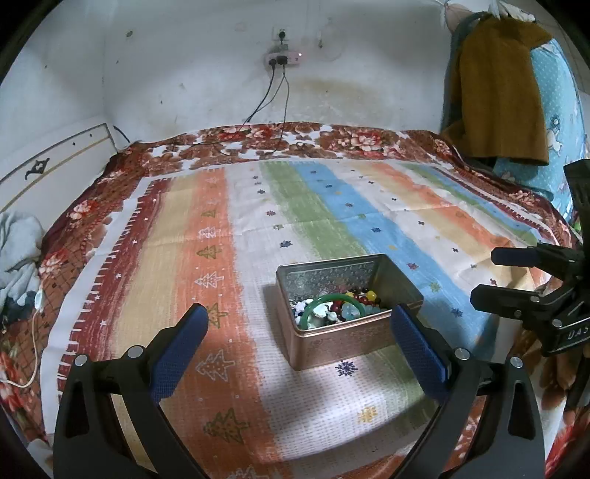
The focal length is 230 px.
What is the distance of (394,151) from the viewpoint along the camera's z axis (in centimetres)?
105.2

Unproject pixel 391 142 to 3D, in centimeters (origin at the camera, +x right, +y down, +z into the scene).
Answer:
(50.0, -54.6, 107.0)

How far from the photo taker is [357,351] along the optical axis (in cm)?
22.0

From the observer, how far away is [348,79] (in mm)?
1009

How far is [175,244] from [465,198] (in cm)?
92.2

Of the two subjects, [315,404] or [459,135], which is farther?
[459,135]

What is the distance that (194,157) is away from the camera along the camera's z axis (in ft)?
2.640

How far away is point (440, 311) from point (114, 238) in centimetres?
63.2

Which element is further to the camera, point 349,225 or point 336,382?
point 349,225

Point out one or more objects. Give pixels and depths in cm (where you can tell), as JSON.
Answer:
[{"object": "brown garment", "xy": [498, 88]}, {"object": "green bangle", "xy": [334, 304]}, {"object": "open copper-coloured metal tin", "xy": [343, 343], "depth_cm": 19.9}]

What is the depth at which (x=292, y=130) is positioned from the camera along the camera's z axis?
3.449 feet

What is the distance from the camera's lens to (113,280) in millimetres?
283

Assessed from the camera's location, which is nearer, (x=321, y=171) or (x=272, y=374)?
(x=272, y=374)

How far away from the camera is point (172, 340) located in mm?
74

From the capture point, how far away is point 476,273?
1.114ft

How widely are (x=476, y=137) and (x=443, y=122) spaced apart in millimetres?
434

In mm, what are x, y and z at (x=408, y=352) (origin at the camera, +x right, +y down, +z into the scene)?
(50, 50, 86)

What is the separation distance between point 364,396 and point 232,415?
0.131 m
